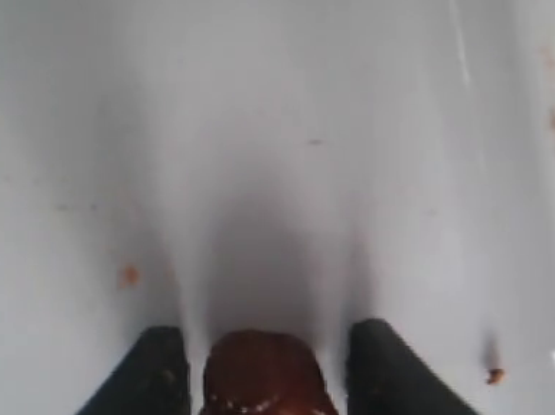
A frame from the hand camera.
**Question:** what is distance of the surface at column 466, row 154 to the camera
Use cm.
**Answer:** 12.5

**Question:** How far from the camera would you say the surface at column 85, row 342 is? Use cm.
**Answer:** 12.6

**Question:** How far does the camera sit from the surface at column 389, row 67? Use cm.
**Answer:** 12.2

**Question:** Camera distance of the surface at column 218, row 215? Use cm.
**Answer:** 12.4

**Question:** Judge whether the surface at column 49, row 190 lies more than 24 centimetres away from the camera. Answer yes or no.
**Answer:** No.

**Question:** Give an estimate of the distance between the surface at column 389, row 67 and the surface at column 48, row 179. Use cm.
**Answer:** 6.2

